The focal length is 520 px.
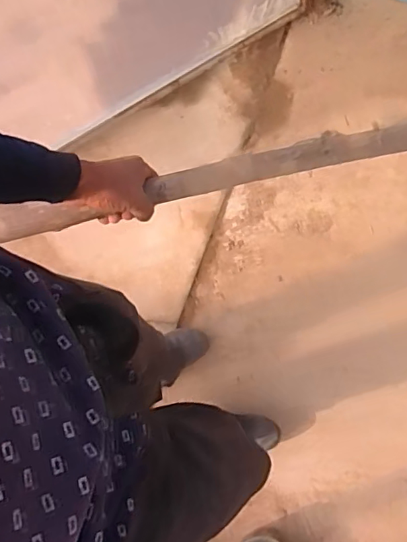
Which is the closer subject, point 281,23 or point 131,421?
point 131,421

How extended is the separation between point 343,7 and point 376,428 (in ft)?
4.03

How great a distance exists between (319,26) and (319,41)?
0.04 m

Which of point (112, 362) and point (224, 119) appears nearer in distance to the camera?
point (112, 362)

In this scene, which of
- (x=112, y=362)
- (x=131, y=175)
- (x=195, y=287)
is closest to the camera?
(x=112, y=362)

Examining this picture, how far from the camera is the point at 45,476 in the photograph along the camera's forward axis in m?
0.34

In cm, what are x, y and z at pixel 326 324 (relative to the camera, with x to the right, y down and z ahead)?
(33.9, 14.0, 140.6)

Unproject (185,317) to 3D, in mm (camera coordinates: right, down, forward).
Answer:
(-40, 122, 1465)

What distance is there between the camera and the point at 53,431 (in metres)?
0.36

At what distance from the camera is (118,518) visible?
497mm

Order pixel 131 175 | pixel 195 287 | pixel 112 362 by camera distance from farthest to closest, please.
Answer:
pixel 195 287
pixel 131 175
pixel 112 362

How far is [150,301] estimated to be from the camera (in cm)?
146.8

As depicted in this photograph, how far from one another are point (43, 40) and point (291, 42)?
0.82 meters

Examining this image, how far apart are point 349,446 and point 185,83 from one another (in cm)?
111.5

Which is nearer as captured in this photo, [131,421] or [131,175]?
[131,421]

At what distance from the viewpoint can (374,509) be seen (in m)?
1.34

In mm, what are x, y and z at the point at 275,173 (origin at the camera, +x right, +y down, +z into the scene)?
(97, -129, 673)

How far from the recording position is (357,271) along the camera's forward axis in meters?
1.41

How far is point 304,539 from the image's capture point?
1.36 m

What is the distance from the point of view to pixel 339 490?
52.97 inches

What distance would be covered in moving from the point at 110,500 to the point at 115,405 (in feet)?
0.32

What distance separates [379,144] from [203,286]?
87.2cm

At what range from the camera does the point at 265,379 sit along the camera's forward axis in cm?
139.7
